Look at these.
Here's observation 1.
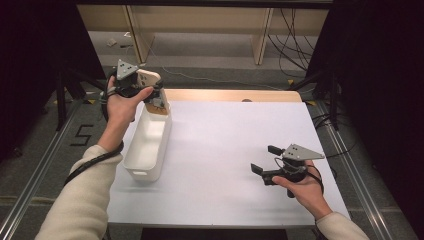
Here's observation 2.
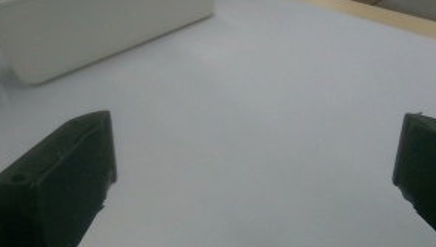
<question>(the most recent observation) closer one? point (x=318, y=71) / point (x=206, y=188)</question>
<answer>point (x=206, y=188)</answer>
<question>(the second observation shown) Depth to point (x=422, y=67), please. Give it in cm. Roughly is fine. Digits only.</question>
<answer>32</answer>
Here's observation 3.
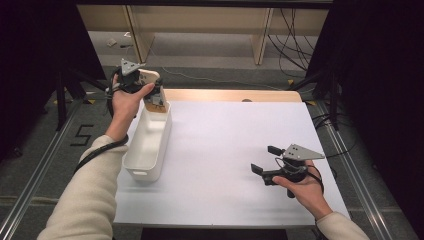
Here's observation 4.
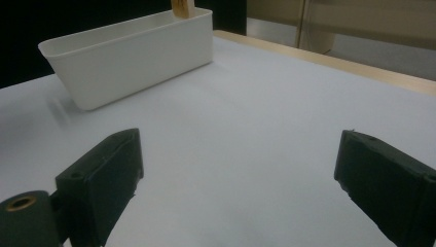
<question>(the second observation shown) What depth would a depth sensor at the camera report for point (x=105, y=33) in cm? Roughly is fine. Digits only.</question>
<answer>36</answer>
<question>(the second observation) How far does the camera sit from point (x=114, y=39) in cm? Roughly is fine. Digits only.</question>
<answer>37</answer>
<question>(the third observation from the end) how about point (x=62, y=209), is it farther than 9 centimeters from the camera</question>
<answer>No.</answer>
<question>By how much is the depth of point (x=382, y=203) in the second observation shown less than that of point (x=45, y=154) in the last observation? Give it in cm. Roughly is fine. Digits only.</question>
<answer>7</answer>
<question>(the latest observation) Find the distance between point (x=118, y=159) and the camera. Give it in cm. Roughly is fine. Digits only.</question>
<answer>7</answer>
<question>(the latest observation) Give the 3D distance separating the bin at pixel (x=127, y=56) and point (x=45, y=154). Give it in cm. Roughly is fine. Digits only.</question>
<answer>17</answer>
